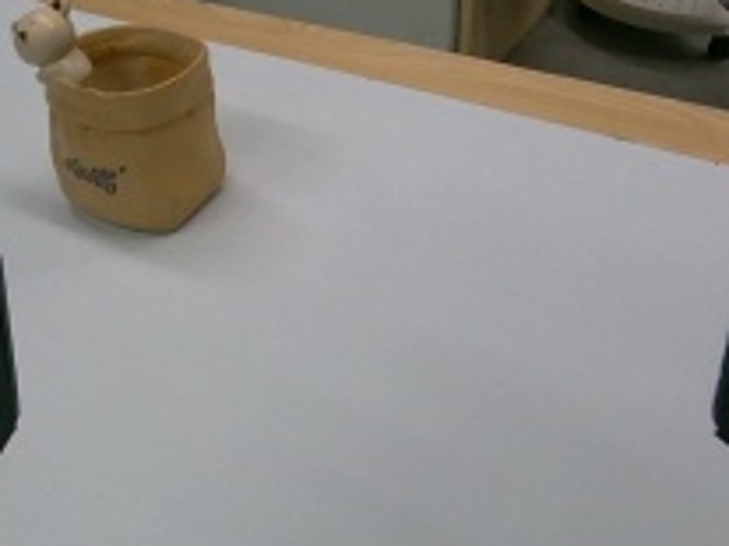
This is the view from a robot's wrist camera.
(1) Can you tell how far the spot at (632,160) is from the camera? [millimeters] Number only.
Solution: 402
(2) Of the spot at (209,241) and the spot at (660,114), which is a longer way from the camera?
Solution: spot at (660,114)
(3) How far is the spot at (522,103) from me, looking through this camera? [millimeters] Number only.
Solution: 486
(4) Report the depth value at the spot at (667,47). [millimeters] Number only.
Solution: 1839
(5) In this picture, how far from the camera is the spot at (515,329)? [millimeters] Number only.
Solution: 313
